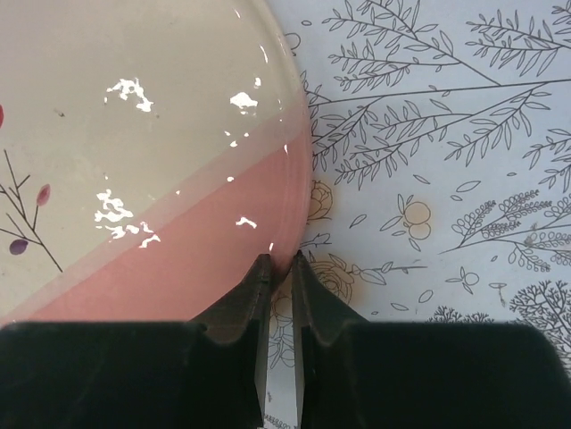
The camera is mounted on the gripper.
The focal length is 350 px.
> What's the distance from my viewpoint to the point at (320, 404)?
6.1 centimeters
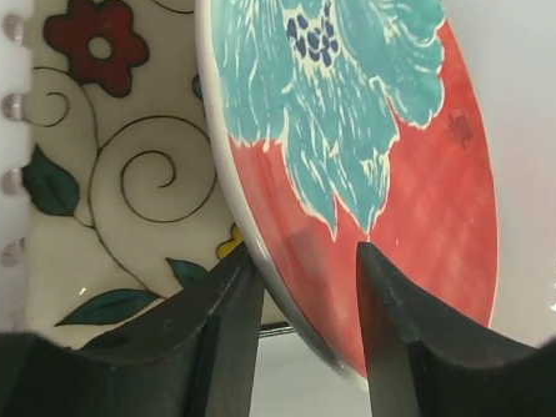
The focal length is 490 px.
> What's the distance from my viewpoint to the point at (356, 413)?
25.8 centimeters
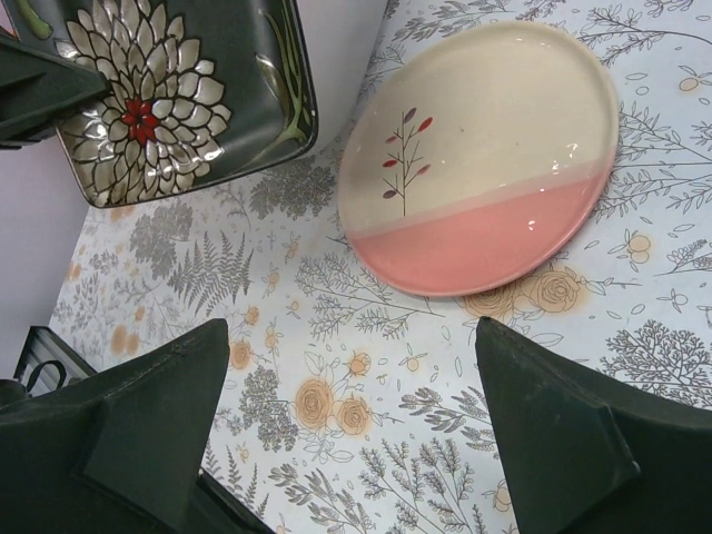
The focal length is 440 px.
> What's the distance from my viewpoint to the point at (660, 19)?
26.6 centimeters
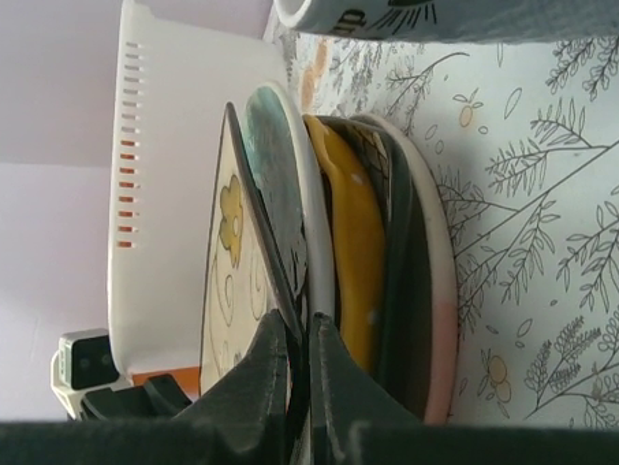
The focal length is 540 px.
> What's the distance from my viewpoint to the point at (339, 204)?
20.9 centimeters
